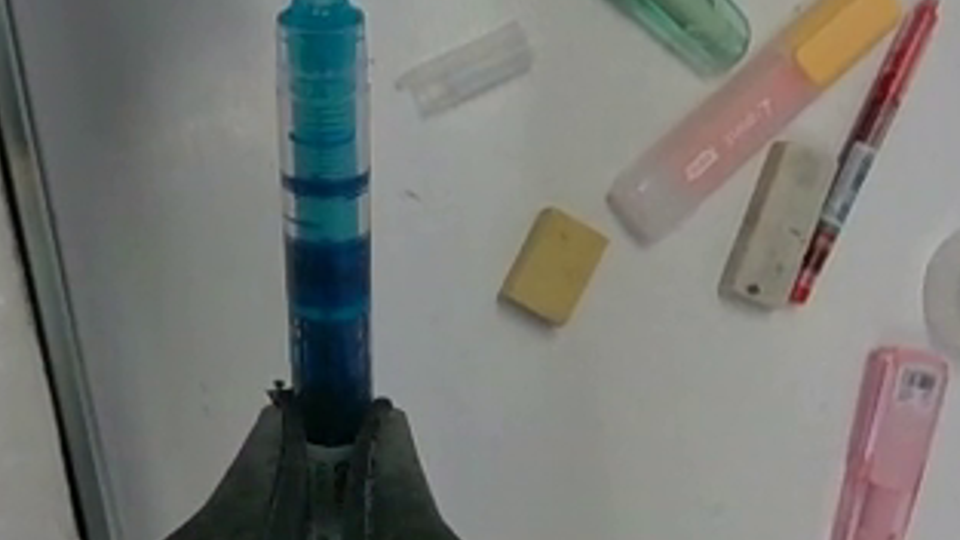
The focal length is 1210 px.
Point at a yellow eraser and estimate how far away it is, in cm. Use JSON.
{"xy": [562, 250], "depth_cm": 38.2}
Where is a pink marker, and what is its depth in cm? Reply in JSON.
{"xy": [857, 13], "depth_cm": 39.5}
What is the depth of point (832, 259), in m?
0.413
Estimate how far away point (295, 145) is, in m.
0.129
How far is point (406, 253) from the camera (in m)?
0.383
